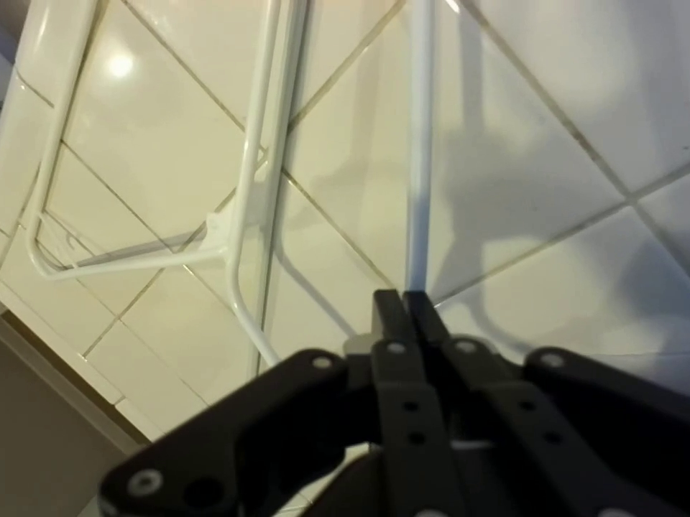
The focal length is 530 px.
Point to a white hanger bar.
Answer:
(421, 144)

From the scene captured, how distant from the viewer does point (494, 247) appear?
24.2 centimetres

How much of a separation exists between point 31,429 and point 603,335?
3.083 m

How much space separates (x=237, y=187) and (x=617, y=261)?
0.595 ft

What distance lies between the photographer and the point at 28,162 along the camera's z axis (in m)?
0.343

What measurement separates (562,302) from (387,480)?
190 mm

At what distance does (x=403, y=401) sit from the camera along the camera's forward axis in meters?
0.100

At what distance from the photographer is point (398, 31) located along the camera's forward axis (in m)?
0.208

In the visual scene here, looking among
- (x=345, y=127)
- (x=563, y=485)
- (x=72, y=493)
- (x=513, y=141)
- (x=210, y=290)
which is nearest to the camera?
(x=563, y=485)

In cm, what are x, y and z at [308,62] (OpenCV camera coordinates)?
(-1.6, -8.5, 22.9)

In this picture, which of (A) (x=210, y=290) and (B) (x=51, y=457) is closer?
(A) (x=210, y=290)

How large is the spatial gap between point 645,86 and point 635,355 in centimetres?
11.9

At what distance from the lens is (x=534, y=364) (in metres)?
0.122

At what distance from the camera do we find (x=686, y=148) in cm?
19.2

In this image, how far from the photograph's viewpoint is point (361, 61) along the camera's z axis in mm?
219

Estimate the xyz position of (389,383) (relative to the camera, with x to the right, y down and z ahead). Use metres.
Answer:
(0.009, 0.025, 0.107)

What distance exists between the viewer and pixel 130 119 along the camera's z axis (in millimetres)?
287

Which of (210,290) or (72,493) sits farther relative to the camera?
(72,493)
